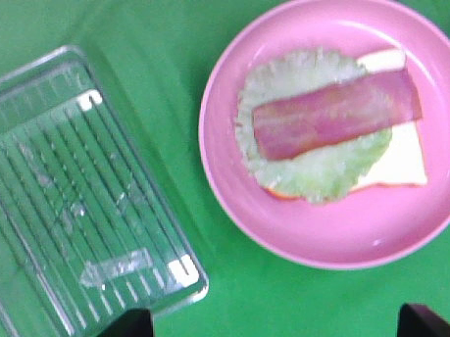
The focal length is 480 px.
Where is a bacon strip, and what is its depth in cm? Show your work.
Pixel: (337, 113)
Edge pixels: (255, 136), (416, 91)
Size in pixels = sqrt((416 - 255)**2 + (136 - 91)**2) = 167 px
Physical size ~ 12.5 cm
Distance from the camera = focal length * physical size / size in pixels = 480 * 12.5 / 167 = 35.9 cm
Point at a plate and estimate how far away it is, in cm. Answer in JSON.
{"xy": [376, 225], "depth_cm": 38.3}
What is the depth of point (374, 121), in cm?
35.8
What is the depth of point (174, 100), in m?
0.38
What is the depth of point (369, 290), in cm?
38.8
